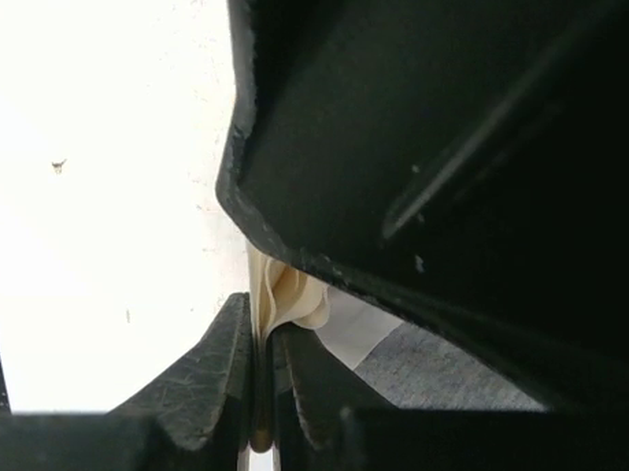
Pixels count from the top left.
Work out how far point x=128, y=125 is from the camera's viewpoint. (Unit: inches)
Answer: 6.2 in
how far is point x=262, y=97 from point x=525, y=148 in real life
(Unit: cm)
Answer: 3.0 cm
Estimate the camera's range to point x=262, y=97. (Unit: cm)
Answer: 6.6 cm
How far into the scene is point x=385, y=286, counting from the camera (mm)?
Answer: 67 mm
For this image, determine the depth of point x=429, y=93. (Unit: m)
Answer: 0.052 m
